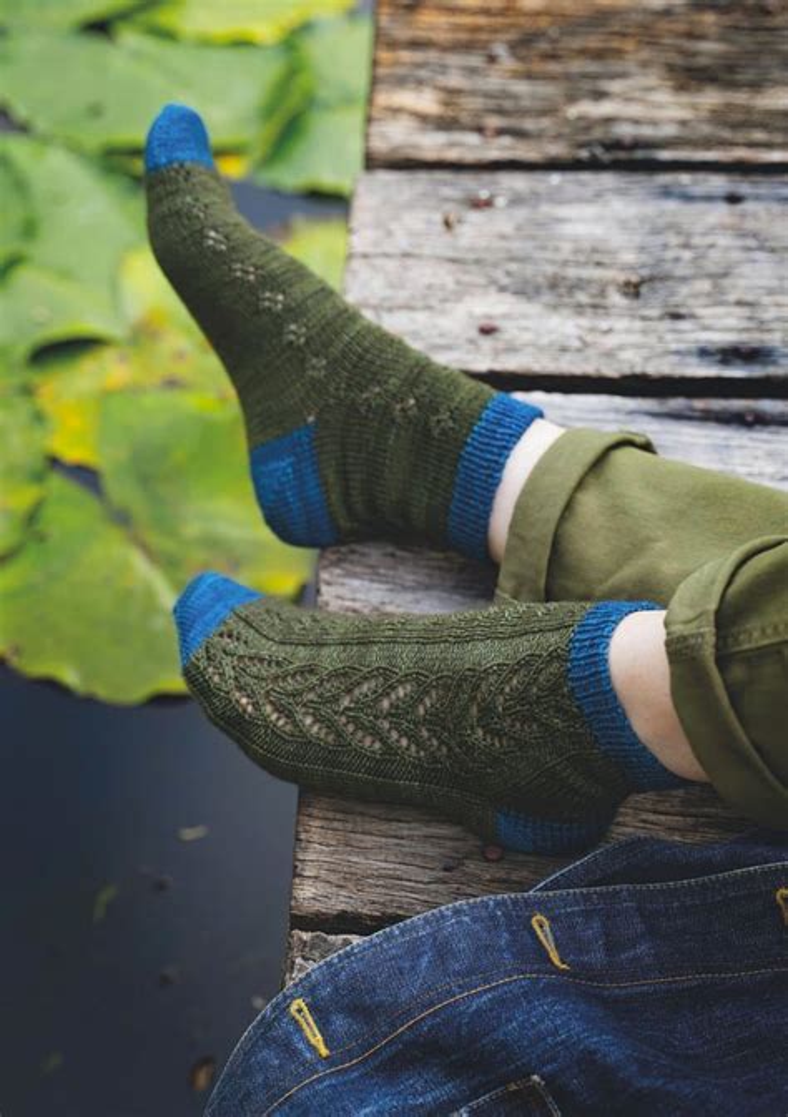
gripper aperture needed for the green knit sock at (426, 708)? 9.3cm
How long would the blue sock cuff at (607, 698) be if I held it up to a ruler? 8.8cm
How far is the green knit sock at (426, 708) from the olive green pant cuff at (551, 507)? 12.3cm
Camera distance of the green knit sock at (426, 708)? 80.2cm
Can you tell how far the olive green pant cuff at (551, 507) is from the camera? 82.5cm
